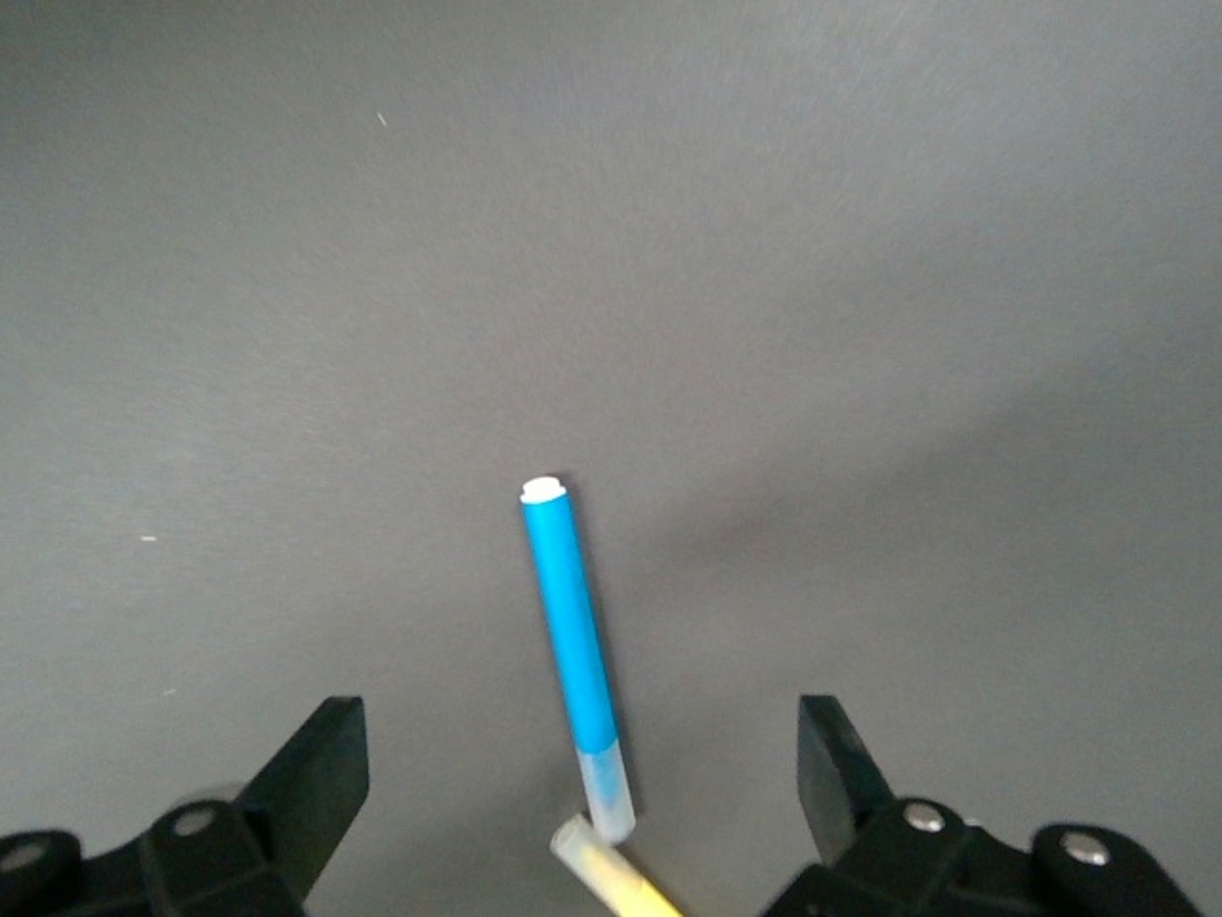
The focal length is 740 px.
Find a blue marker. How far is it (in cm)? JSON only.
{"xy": [545, 497], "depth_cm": 24.8}
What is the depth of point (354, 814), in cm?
14.5
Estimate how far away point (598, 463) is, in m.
0.26
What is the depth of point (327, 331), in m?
0.25
